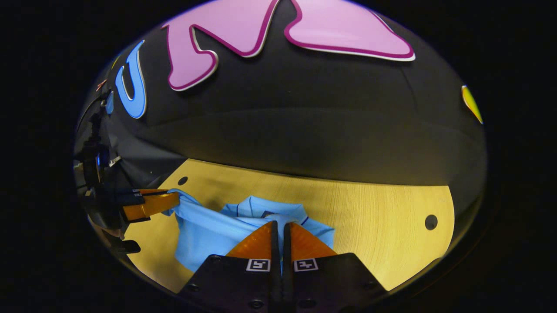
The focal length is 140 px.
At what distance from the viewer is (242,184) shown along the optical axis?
39.8cm

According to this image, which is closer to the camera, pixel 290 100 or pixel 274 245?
pixel 274 245

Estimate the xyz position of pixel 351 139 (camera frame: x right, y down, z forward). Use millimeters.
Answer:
(111, -36, 193)

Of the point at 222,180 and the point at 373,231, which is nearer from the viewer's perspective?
the point at 373,231

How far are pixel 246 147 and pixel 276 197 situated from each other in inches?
6.27

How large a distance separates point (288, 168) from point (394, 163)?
24.8 cm

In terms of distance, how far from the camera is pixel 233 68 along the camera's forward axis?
0.440 ft

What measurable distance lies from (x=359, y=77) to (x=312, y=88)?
5.9cm

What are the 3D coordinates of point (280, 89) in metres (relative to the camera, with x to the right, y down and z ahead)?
(0.001, -0.099, 0.152)

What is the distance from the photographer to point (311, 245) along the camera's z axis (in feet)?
0.277

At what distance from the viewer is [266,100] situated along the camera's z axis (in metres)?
0.171

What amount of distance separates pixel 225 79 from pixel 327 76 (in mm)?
132

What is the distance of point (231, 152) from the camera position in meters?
0.351

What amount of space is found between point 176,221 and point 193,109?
0.364m

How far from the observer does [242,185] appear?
1.296ft

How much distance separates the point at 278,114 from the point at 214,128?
0.493 feet

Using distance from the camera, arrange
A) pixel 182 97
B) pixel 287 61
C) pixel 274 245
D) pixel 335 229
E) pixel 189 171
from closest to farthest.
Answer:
pixel 274 245
pixel 287 61
pixel 182 97
pixel 335 229
pixel 189 171

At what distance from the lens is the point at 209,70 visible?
0.436 ft

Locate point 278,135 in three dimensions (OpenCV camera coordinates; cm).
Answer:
(-0.2, -4.8, 23.5)

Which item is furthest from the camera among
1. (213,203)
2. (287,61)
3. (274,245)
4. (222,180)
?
(222,180)

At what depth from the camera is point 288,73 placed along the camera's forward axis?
131mm

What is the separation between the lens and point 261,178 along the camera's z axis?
1.323ft

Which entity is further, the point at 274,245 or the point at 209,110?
the point at 209,110
